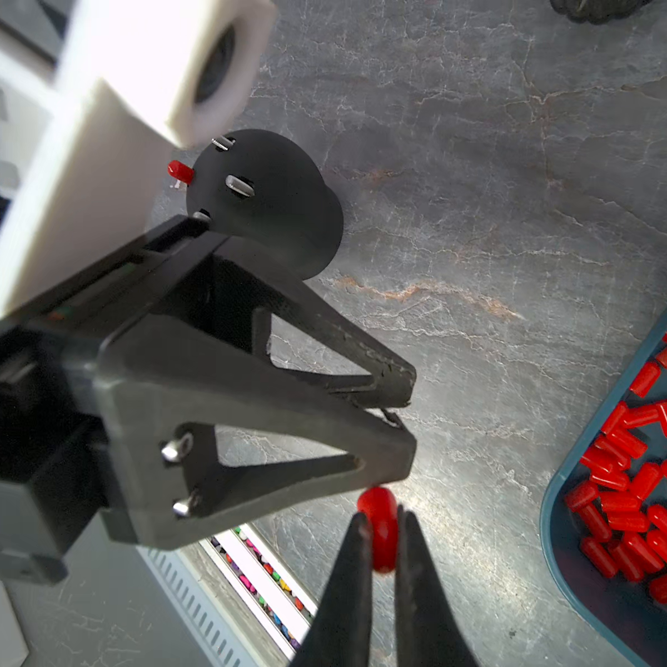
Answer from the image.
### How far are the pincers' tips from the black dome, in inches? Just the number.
9.4

